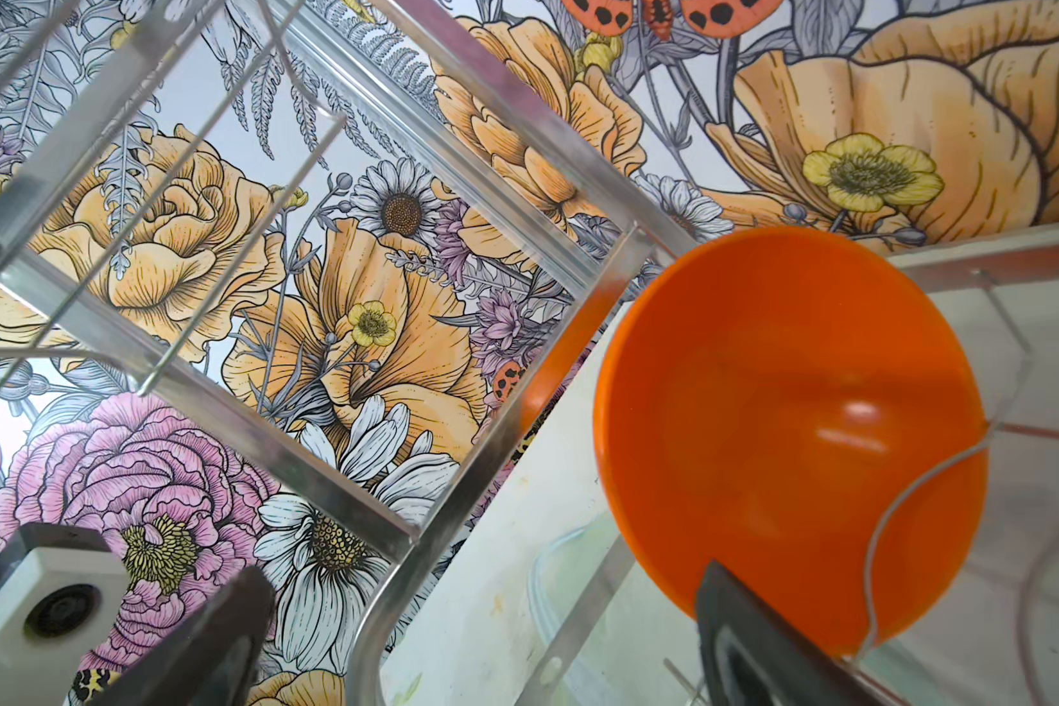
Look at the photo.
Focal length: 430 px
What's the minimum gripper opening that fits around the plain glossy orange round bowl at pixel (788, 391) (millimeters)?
98 millimeters
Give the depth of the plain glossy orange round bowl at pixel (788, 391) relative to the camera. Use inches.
5.6 inches
